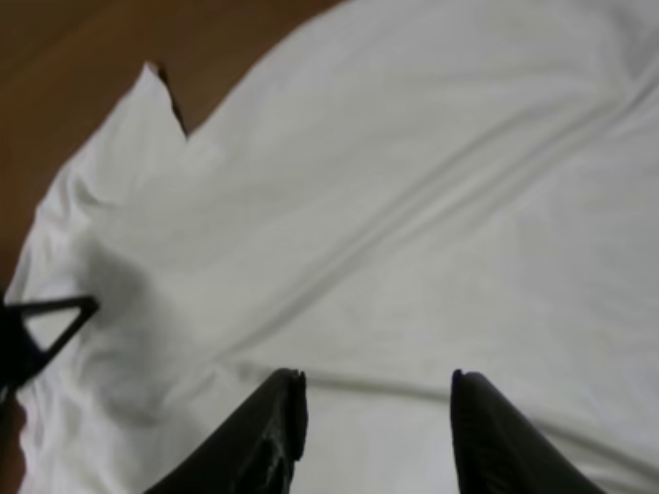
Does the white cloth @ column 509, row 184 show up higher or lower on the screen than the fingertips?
Higher
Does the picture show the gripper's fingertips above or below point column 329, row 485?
Above
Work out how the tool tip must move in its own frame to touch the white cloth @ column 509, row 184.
Right by 7.5 cm, down by 4.6 cm, forward by 20.9 cm
